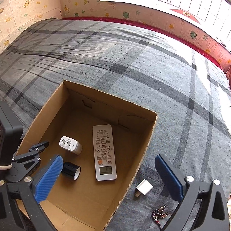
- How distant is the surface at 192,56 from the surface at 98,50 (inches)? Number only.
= 22.6
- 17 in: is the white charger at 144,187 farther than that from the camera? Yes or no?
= no
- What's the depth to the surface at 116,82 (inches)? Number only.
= 14.7
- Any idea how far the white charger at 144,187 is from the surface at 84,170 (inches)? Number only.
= 5.9
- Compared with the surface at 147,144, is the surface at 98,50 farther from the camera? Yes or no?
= yes
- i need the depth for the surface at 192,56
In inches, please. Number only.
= 20.1
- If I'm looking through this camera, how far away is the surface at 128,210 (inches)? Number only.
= 7.7
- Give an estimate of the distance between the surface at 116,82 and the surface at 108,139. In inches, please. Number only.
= 8.0
